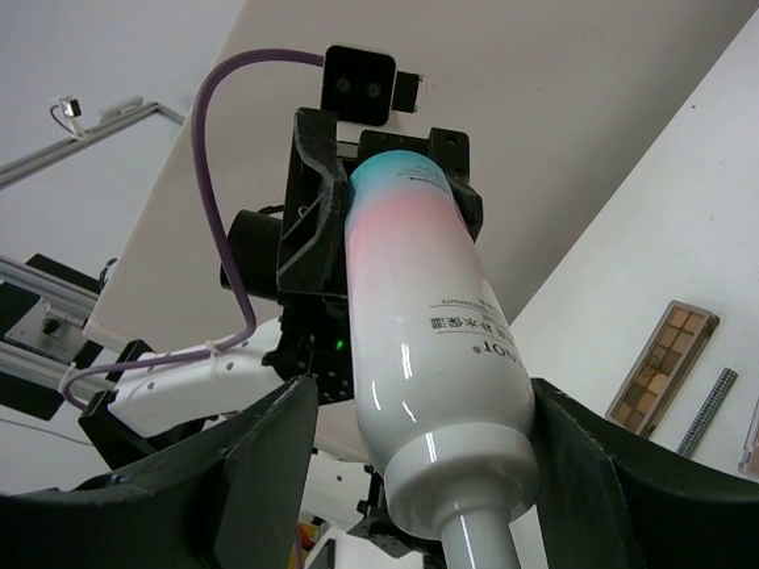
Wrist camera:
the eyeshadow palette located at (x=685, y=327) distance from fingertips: 39.6 centimetres.
